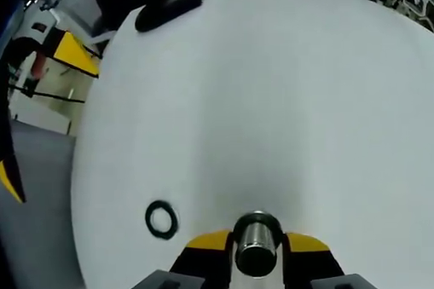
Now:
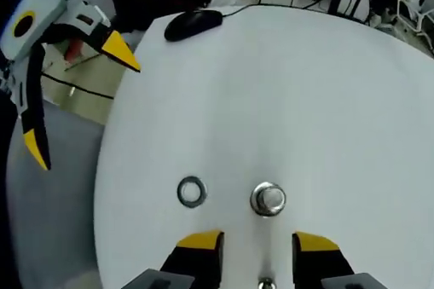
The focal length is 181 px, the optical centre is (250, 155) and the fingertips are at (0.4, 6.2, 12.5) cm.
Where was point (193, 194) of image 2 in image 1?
[164, 223]
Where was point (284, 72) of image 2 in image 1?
[278, 55]
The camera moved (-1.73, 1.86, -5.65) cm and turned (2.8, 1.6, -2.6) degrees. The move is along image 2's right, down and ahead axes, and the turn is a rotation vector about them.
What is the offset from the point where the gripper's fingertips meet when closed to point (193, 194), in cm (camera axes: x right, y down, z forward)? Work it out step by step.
In image 1: (164, 223)
Lens distortion: too large to triangulate
Estimated depth ≈ 18.9 cm
Right of the camera ≈ -6.2 cm
Down from the camera ≈ 4.3 cm
Offset = (right, down, depth) - fingertips = (-6.2, 4.3, 18.9) - (0.4, 6.2, 12.5) = (-6.6, -1.9, 6.4) cm
Would the fingertips close on that exact spot? no
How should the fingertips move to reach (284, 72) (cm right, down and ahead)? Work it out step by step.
In image 1: (278, 55)
Lens distortion: too large to triangulate
Estimated depth ≈ 22.8 cm
Right of the camera ≈ 4.7 cm
Down from the camera ≈ -11.4 cm
Offset = (right, down, depth) - fingertips = (4.7, -11.4, 22.8) - (0.4, 6.2, 12.5) = (4.3, -17.6, 10.3) cm
Would the fingertips close on that exact spot? no
